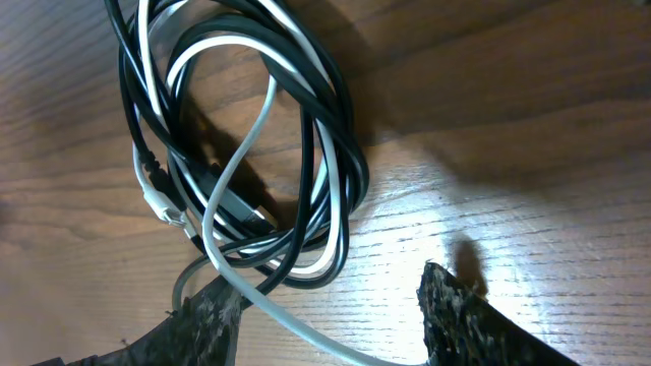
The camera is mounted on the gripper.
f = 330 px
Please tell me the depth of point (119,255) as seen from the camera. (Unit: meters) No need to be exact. 0.21
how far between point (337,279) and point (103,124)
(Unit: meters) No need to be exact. 0.16
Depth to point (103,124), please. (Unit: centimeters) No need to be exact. 19
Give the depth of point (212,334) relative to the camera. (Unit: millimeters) 81
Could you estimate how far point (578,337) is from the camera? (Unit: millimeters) 114
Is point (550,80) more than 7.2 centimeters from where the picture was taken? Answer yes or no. Yes.
